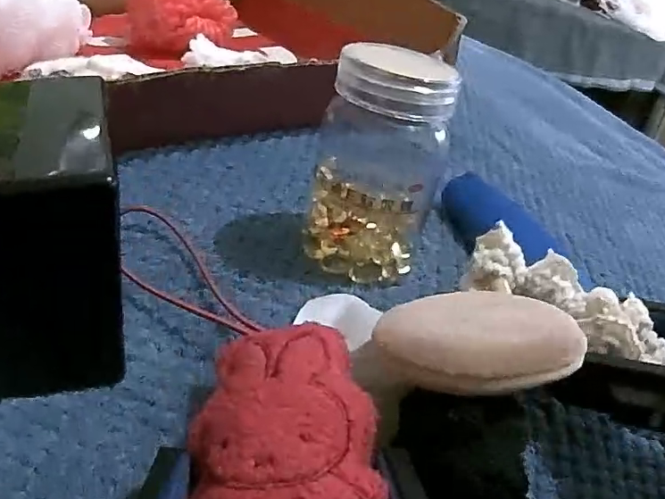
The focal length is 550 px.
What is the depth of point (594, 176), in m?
0.306
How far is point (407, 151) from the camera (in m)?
0.164
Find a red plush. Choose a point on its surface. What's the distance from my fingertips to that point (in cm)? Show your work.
Where the fingertips would meet: at (276, 467), depth: about 13.1 cm
Red plush: at (290, 497), depth: about 10.1 cm
Ahead = object depth - fingertip depth = 10.1 - 13.1 = -3.0 cm
Right of the fingertips: about 0.3 cm
Down from the fingertips: about -0.2 cm
Straight-line distance = sqrt(ahead^2 + right^2 + down^2) = sqrt((-3.0)^2 + 0.3^2 + (-0.2)^2) = 3.0 cm
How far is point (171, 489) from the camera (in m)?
0.101
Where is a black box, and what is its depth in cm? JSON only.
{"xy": [27, 199], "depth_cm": 10.5}
